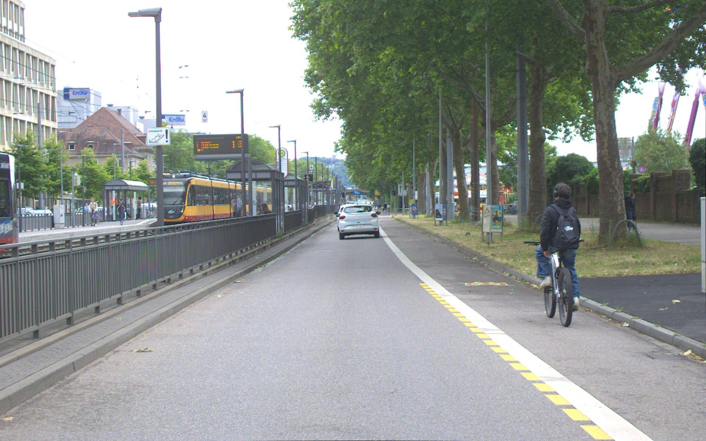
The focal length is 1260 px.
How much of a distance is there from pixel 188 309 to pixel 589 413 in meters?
9.05

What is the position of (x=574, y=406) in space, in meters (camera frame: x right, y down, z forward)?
(1.75, 1.48, 9.86)

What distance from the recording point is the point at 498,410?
9706 mm

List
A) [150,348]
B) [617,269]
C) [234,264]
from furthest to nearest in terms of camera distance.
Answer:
1. [234,264]
2. [617,269]
3. [150,348]

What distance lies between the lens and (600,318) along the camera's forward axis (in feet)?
59.0

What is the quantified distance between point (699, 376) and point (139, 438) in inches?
231

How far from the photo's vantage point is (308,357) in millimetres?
12920

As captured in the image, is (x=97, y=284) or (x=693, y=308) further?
(x=693, y=308)

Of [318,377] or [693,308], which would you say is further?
[693,308]

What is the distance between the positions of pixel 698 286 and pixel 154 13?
1025 centimetres

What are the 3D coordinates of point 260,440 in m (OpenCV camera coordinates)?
(-0.60, 1.49, 8.45)

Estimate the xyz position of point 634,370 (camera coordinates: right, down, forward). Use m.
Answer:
(2.76, 1.49, 12.24)

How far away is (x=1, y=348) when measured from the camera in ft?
35.7

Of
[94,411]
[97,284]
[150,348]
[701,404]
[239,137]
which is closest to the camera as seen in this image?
[94,411]

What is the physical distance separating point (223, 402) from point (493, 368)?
3.27m

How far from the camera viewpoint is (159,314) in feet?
53.8

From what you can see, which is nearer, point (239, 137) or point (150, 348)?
point (150, 348)

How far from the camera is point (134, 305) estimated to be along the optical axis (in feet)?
56.2

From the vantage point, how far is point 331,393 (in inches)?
408

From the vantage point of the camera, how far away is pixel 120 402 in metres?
9.89

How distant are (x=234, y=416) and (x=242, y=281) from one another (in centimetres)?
1553

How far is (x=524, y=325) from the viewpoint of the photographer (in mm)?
16707

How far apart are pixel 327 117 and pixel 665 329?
148ft
